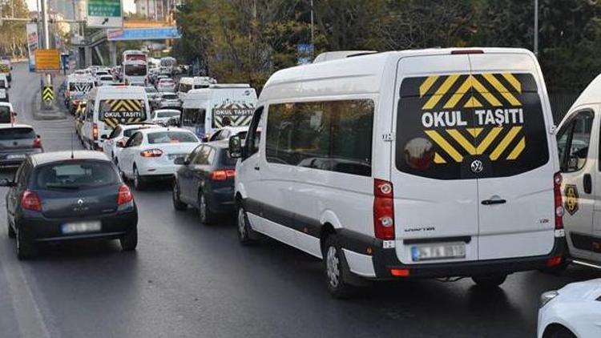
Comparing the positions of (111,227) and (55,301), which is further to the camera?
(111,227)

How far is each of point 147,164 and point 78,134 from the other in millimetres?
20795

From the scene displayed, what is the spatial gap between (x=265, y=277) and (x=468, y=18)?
117 ft

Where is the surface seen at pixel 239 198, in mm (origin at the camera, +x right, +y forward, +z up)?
(-876, 11008, -423)

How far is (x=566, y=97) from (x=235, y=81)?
1575cm

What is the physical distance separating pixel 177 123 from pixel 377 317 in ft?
76.8

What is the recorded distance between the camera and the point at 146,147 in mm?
17969

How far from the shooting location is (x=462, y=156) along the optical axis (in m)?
6.82

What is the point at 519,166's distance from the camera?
6957 millimetres

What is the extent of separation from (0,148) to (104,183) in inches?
539

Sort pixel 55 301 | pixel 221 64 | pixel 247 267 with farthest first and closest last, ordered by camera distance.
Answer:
pixel 221 64
pixel 247 267
pixel 55 301

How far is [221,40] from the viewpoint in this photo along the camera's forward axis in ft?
121

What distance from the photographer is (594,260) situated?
7.94 m

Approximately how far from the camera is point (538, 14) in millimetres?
33719

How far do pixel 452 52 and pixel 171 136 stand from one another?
12.5 meters

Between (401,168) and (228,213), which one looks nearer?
(401,168)

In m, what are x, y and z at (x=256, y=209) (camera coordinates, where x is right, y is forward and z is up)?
(-0.58, 10.12, -0.54)

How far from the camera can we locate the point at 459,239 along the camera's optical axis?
22.4 ft

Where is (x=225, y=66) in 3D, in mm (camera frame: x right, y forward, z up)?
(-3723, 37781, 5077)

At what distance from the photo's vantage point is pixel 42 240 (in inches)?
400

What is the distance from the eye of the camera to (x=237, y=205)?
11164 mm

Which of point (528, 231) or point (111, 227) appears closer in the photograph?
point (528, 231)

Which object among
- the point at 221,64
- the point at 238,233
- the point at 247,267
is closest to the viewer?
the point at 247,267
